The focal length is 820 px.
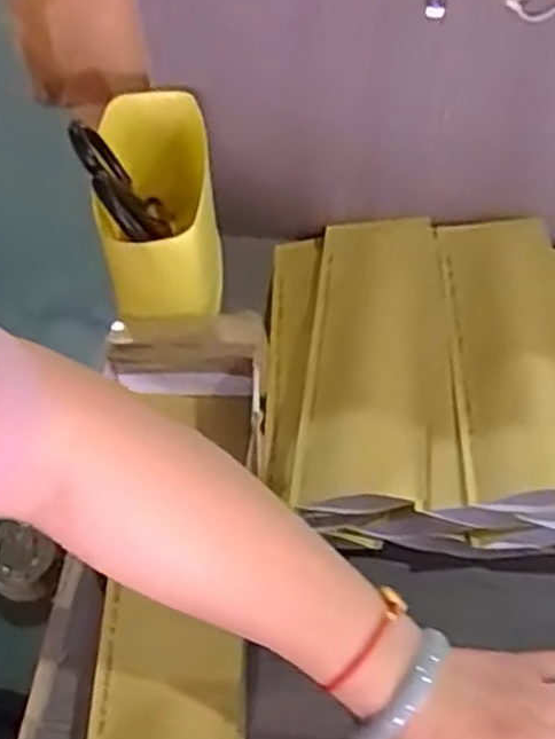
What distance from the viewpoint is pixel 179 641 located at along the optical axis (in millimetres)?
440

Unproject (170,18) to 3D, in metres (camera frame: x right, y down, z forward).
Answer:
(-0.070, -0.224, 0.585)

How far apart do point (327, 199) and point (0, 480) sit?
1.347 feet

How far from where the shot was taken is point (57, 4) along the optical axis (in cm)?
58.0

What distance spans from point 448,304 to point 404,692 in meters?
0.29

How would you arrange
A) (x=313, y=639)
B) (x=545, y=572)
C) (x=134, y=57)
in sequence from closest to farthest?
(x=313, y=639)
(x=545, y=572)
(x=134, y=57)

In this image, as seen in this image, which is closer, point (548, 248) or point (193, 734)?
point (193, 734)

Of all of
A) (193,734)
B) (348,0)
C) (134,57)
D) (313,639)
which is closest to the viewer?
(313,639)

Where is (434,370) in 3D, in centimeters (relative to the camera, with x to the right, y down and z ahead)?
(9.9, 0.4, 52.2)

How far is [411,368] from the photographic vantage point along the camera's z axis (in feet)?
1.74

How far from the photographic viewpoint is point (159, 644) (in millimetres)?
439

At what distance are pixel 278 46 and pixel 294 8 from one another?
2.9 cm

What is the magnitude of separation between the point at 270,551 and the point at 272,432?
0.617ft

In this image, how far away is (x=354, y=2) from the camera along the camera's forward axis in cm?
54.3

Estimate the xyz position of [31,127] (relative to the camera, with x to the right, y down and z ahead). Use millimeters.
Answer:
(-703, -666, 2497)

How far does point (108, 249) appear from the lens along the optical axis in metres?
0.50

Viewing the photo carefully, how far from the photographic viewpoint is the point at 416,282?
60.8 centimetres

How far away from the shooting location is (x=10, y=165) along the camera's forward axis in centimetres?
251.1

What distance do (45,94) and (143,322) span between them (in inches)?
8.54

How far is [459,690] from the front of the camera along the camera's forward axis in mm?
367

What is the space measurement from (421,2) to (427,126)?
7.6cm

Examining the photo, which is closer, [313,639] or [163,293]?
[313,639]

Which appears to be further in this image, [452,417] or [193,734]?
[452,417]
